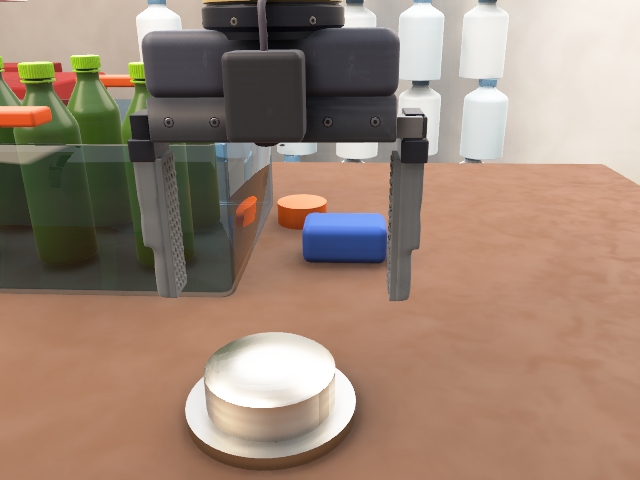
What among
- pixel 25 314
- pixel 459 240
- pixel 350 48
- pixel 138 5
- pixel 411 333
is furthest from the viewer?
pixel 138 5

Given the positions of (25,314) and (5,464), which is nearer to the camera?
(5,464)

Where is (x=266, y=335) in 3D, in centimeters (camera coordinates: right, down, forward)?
(-3.4, 6.0, 35.9)

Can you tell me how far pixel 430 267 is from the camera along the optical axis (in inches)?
21.13

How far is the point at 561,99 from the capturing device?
9.637 feet

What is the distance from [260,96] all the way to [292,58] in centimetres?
1.9

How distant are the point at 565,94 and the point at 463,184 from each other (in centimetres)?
246.3

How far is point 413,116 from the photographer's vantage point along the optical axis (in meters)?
0.26

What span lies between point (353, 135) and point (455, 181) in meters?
0.59

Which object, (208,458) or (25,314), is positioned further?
(25,314)

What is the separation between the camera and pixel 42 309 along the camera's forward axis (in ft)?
1.52

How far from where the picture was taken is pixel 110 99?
0.60 metres

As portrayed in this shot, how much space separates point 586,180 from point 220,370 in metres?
0.68

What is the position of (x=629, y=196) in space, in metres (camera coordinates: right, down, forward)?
(0.401, -0.056, 0.743)

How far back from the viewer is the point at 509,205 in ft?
2.33

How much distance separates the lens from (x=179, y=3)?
347.1 cm

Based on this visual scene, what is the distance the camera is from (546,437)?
319 millimetres

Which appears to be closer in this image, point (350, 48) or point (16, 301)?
point (350, 48)

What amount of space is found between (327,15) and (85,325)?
314 millimetres

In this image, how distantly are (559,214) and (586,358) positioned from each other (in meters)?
0.32

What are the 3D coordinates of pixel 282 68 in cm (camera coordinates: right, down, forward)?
(-1.5, -6.7, 22.4)

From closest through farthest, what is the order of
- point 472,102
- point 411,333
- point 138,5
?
point 411,333, point 472,102, point 138,5

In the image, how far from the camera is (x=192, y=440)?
0.32 metres
